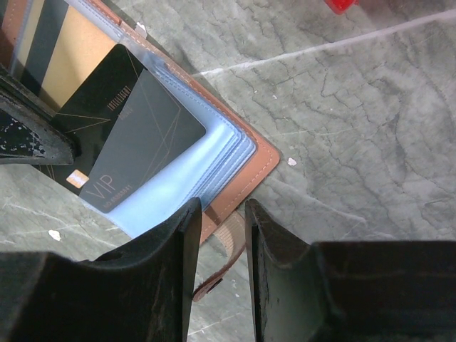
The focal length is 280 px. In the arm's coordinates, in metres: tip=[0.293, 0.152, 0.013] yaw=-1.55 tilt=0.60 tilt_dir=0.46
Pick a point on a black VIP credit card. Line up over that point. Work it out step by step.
Black VIP credit card: pixel (129, 126)
Spot straight below the gripper: (227, 200)
Offset right in the image ≈ -0.046 m
Offset up in the image ≈ 0.039 m
Image right, in the arm's axes = (cos(yaw), sin(yaw)) = (cos(-1.55), sin(-1.55)) = (0.021, -1.000)
Image up, in the arm's axes = (-sin(yaw), cos(yaw)) = (1.000, 0.021)
Move = offset right · image right + offset up · image up = -0.046 · (0.021, -1.000) + 0.039 · (1.000, 0.021) = (0.038, 0.047) m
Target = tip + move = (0.293, 0.152) + (0.038, 0.047) = (0.331, 0.199) m
Distance to move = √(0.038² + 0.047²) = 0.060 m
Lined up before moving (within 0.02 m)? 0.060 ≥ 0.02, so no
